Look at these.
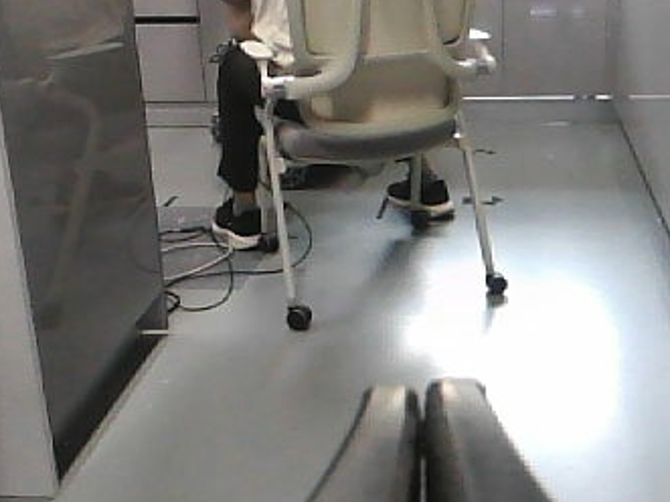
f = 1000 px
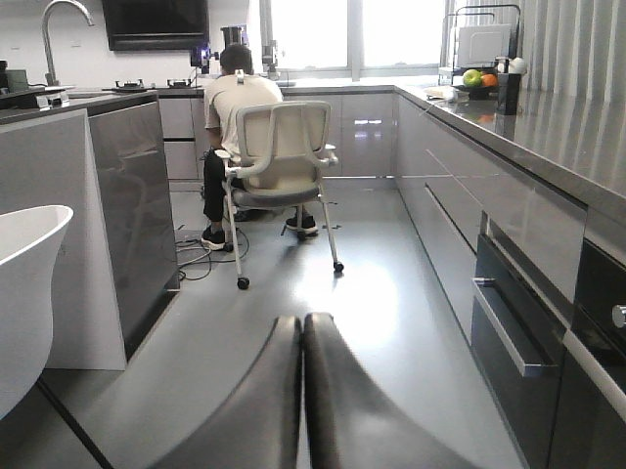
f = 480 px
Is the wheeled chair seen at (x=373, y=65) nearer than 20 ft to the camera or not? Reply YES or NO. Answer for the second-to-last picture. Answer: YES
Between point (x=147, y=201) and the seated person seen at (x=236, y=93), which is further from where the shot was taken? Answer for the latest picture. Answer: seated person seen at (x=236, y=93)
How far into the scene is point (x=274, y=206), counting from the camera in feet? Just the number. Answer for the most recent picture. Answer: 7
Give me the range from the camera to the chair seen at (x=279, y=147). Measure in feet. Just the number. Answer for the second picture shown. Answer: 7
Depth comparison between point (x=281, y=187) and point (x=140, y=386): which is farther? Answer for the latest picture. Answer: point (x=281, y=187)
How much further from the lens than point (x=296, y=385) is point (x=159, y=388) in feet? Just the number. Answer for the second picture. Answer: 5
